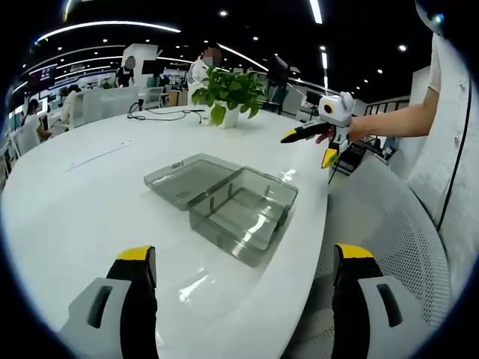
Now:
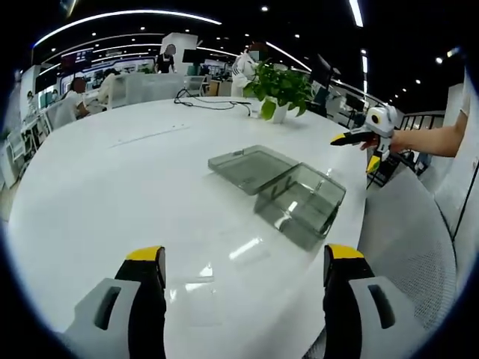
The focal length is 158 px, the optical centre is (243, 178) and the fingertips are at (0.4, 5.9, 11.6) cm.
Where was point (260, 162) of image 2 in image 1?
[202, 172]
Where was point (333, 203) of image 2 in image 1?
[282, 208]
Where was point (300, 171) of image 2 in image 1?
[244, 176]
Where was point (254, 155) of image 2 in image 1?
[196, 165]
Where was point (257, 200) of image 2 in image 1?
[191, 215]
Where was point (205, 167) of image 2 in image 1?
[143, 185]
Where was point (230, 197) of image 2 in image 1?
[167, 214]
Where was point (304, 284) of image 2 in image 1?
[252, 302]
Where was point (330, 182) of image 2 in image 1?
[279, 183]
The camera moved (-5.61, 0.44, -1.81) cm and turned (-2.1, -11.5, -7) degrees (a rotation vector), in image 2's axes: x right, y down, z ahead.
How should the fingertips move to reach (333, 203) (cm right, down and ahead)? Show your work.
Same point in image 1: (282, 208)
Lens distortion: too large to triangulate
Depth ≈ 28.9 cm
Right of the camera ≈ 18.9 cm
Down from the camera ≈ 5.3 cm
From the fingertips = (right, down, depth) - fingertips = (18.9, 5.3, 28.9) - (0.4, 5.9, 11.6) = (18.5, -0.6, 17.3) cm
Between the fingers? no
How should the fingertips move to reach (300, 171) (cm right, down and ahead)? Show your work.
Same point in image 1: (244, 176)
Lens distortion: too large to triangulate
Depth ≈ 32.4 cm
Right of the camera ≈ 12.3 cm
Down from the camera ≈ -1.5 cm
From the fingertips = (right, down, depth) - fingertips = (12.3, -1.5, 32.4) - (0.4, 5.9, 11.6) = (11.9, -7.4, 20.8) cm
Between the fingers? no
